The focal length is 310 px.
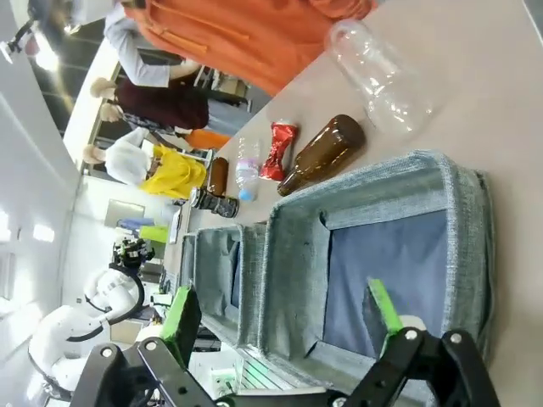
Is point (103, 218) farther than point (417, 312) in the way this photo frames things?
Yes

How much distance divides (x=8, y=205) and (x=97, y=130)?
3.169 metres

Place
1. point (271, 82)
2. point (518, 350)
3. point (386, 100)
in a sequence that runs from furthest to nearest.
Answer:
point (271, 82) → point (386, 100) → point (518, 350)

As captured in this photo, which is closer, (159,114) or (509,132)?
(509,132)

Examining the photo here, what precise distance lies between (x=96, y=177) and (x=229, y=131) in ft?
13.710

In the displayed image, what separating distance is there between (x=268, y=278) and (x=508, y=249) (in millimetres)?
304

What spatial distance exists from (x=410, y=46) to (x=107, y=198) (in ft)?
19.195

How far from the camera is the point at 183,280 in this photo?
40.82 inches

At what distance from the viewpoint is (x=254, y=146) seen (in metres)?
0.781

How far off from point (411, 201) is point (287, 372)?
24.2cm

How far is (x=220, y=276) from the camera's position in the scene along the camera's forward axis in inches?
30.00

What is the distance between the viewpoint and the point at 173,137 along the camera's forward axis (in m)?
2.686

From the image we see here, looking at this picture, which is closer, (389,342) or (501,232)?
(389,342)

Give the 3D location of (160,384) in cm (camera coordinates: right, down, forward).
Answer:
(-3.2, 5.0, 7.4)

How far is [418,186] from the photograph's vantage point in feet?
0.921

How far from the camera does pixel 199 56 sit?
690 mm

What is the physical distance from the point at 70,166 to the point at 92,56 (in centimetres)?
219.8

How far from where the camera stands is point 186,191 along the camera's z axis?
267.7 centimetres

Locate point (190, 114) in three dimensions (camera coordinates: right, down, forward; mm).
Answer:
(-594, -701, 2112)

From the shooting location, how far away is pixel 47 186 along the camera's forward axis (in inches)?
137.63

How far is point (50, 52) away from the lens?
10.741 ft

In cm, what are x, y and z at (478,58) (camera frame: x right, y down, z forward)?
(21.9, -16.1, 24.4)

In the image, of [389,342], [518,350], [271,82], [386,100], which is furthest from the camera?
[271,82]
